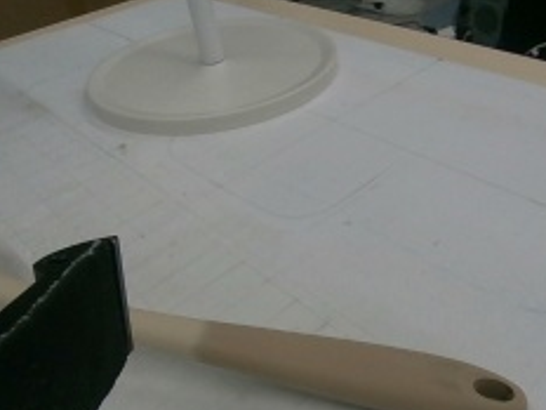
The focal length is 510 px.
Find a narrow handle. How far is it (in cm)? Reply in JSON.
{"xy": [405, 382], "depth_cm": 17.7}
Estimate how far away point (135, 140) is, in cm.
35.9
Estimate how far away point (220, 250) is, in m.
0.263
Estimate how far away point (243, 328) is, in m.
0.197
